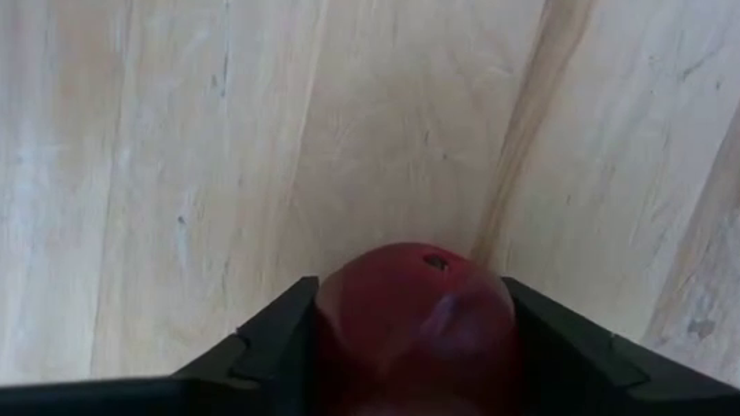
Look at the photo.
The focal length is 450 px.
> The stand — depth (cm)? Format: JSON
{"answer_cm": null}
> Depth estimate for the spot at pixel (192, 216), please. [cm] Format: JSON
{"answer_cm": 11}
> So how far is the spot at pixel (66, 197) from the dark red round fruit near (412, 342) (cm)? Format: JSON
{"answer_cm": 10}
